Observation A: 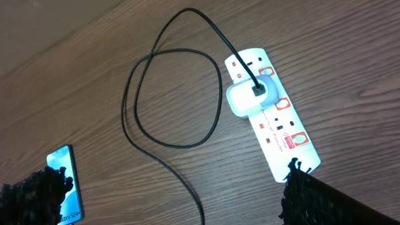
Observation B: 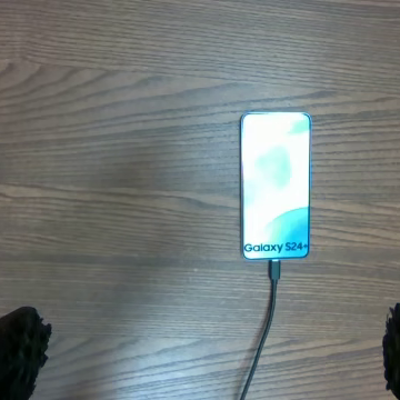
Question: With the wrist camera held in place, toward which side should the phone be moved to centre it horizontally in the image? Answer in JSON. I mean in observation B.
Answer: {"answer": "left"}

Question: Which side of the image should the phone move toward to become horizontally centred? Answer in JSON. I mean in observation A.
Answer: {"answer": "right"}

